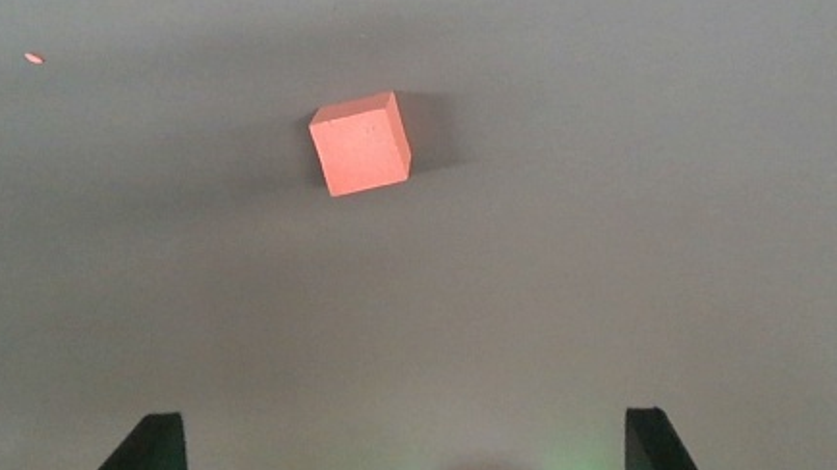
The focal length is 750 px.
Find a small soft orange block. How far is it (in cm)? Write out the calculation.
Location: (359, 135)
Endpoints: (318, 155), (404, 133)
Apparent size = sqrt((404 - 318)^2 + (155 - 133)^2) = 89 px
True size: about 6.8 cm
Depth = focal length * true size / apparent size = 750 * 6.8 / 89 = 57.3 cm
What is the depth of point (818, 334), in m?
0.689
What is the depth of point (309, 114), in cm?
63.0
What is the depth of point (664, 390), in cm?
71.0
